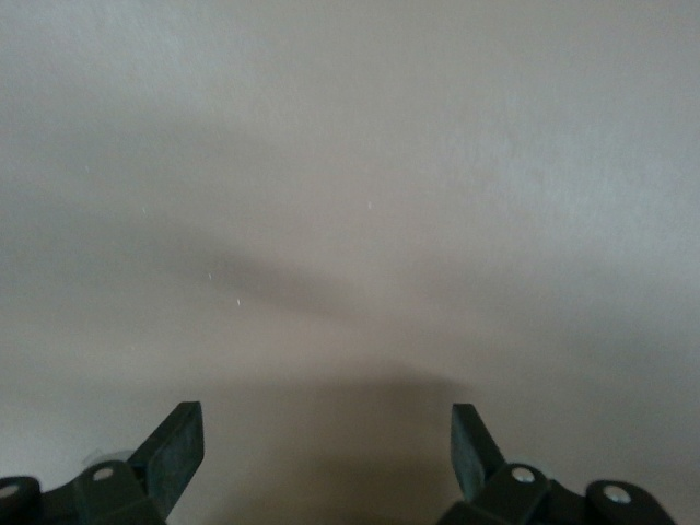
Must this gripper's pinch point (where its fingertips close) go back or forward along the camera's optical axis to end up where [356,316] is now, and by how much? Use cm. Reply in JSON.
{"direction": "forward", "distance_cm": 12.7}

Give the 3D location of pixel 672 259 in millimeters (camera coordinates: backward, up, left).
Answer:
(-279, 5, -212)

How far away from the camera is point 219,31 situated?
24.7cm

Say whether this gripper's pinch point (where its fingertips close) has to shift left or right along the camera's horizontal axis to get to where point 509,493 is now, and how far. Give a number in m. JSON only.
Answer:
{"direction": "right", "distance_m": 0.047}

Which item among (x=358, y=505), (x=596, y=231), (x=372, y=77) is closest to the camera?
(x=372, y=77)

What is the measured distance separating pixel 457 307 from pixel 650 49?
192mm

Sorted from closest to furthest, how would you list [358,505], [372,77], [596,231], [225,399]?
[372,77] < [596,231] < [225,399] < [358,505]

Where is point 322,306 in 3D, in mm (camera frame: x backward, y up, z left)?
(-289, -27, 21)

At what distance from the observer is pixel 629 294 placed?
286 mm

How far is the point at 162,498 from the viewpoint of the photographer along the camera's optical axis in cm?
12.3

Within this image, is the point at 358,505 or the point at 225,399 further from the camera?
the point at 358,505

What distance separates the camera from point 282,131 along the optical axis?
261 mm

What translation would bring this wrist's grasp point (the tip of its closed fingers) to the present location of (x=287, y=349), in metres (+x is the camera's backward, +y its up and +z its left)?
(-0.133, 0.005, 0.036)

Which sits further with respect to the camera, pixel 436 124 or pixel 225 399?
pixel 225 399

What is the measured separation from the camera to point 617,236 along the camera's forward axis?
27.6 centimetres

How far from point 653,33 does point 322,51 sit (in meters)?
0.194

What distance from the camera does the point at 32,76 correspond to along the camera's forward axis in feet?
0.834

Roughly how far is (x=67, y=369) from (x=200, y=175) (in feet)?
0.572

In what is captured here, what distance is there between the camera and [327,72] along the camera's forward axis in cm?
25.3

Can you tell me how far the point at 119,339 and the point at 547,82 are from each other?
12.89 inches

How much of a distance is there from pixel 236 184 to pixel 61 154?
11.2 centimetres

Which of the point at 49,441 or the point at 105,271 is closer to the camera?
the point at 105,271

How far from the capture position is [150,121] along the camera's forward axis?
0.854 feet

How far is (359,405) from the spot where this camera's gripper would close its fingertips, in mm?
150

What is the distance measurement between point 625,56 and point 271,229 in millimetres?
238

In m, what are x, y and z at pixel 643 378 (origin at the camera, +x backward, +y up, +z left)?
(-0.302, -0.080, -0.208)

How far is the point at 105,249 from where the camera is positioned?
280mm
